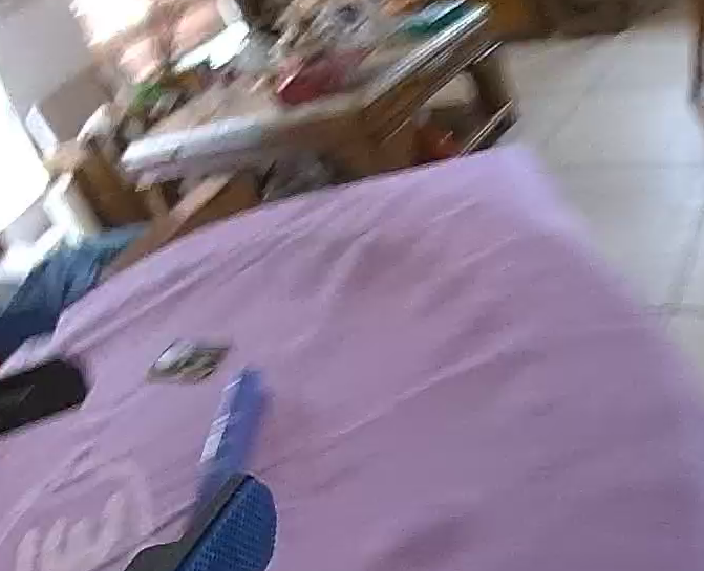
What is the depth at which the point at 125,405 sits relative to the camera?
0.360 metres

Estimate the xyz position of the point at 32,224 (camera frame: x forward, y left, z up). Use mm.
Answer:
(3358, 1858, 337)

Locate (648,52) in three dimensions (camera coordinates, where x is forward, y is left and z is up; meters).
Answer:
(2.338, -1.175, 0.983)

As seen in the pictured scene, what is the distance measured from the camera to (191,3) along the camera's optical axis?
3.994m

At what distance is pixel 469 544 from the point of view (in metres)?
0.190

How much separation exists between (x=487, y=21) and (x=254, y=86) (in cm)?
89.8

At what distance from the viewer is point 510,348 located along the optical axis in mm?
249

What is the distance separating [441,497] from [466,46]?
2.000m

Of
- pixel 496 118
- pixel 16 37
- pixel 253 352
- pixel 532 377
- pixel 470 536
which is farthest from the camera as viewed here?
pixel 16 37

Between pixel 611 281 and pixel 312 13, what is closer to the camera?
pixel 611 281

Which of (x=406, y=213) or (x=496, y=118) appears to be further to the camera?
(x=496, y=118)

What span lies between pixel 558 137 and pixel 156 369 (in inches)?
74.11

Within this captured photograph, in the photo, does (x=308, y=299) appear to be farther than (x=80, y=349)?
No

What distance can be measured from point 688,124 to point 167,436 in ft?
6.225

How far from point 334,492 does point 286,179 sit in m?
2.101

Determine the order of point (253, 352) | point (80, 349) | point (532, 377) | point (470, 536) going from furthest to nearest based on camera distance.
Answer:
point (80, 349) → point (253, 352) → point (532, 377) → point (470, 536)

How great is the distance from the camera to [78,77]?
3.426 meters

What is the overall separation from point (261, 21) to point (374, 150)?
300.7 cm

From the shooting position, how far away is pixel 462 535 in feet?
0.638

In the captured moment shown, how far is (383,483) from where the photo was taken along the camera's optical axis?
0.749 feet

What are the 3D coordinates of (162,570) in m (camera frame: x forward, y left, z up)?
(0.086, 0.030, -0.040)

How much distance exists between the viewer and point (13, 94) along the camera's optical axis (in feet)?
10.588

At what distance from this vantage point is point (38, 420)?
17.9 centimetres
